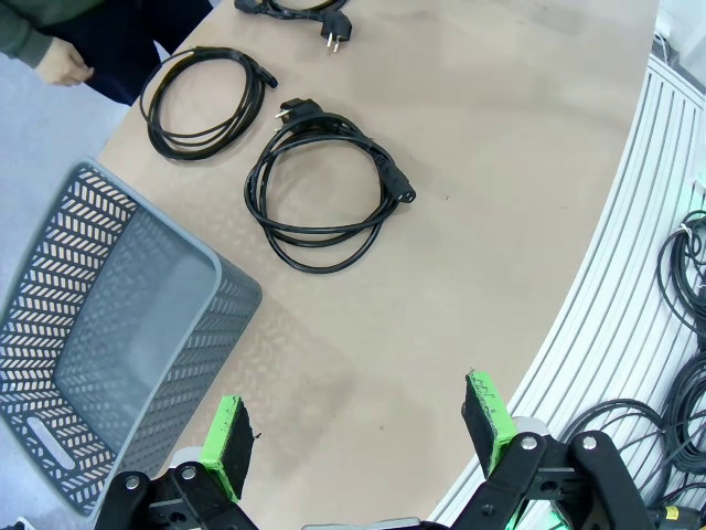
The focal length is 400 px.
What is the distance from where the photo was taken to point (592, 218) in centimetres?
39.0

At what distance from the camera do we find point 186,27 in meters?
0.797

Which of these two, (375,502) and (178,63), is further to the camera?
(178,63)

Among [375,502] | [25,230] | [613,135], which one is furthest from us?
[25,230]

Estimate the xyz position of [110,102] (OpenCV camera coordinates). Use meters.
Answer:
(-1.027, -0.750, 1.427)

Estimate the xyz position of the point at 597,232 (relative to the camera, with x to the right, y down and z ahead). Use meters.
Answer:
(0.338, -0.055, 0.462)

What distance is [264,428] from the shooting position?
1.275 ft

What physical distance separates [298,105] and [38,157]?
1776 millimetres

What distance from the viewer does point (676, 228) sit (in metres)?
0.464

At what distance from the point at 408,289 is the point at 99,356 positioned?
375 millimetres

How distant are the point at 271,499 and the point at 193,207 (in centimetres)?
33.6

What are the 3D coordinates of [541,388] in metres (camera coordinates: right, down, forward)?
(0.250, 0.146, 0.456)

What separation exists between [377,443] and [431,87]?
1.310 feet

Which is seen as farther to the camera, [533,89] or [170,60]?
[170,60]

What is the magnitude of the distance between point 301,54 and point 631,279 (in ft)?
1.772

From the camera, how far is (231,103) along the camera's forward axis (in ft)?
1.470

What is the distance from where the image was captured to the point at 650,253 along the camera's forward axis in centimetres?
46.6

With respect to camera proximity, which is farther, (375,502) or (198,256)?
(198,256)

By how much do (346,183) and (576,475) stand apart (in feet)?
1.211

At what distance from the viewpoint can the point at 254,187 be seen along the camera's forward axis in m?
0.405

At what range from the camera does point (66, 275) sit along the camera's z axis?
380mm

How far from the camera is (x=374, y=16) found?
45.5 cm

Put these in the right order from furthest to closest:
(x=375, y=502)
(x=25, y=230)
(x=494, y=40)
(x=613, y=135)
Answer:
(x=25, y=230) → (x=494, y=40) → (x=613, y=135) → (x=375, y=502)
